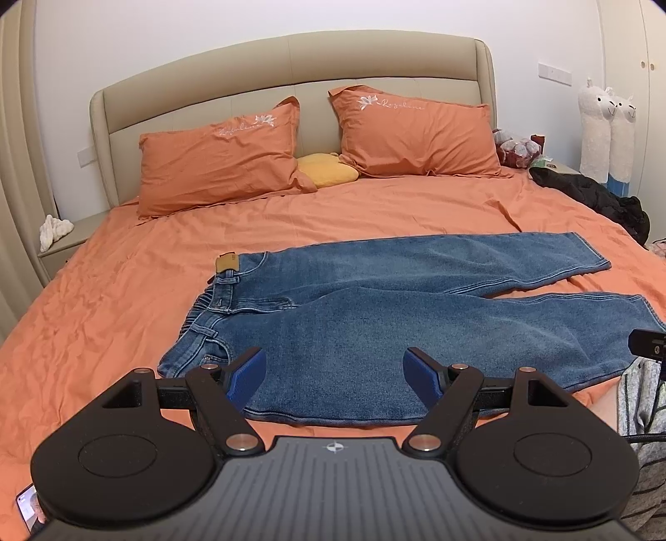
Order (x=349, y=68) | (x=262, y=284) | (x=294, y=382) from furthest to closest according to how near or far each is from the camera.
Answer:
(x=349, y=68) → (x=262, y=284) → (x=294, y=382)

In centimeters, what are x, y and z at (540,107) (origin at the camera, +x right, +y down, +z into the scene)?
(114.1, -97.9, 127.6)

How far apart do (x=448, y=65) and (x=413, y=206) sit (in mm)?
883

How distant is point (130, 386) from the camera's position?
75 millimetres

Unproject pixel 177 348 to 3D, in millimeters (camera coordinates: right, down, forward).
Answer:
(-235, 100, 378)

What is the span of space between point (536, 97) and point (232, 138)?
1.613 meters

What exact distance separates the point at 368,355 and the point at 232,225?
58.5 centimetres

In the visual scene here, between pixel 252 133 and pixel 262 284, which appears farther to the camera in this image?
pixel 252 133

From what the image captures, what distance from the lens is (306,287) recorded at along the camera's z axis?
0.503 m

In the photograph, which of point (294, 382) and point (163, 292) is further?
point (163, 292)

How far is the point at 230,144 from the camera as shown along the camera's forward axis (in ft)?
3.019

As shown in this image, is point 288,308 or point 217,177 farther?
point 217,177

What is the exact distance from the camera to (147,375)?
8.1cm

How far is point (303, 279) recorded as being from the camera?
1.748 feet

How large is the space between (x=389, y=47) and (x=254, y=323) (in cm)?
124.5

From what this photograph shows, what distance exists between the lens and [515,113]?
4.203ft

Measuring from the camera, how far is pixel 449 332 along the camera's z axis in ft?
1.298

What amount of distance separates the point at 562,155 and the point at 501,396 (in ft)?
6.774

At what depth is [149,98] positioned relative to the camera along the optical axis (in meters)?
0.942

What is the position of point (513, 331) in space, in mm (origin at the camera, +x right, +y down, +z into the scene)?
(231, 74, 362)

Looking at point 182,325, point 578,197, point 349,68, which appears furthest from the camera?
point 349,68

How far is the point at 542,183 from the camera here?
920 mm

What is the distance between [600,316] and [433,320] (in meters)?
0.313
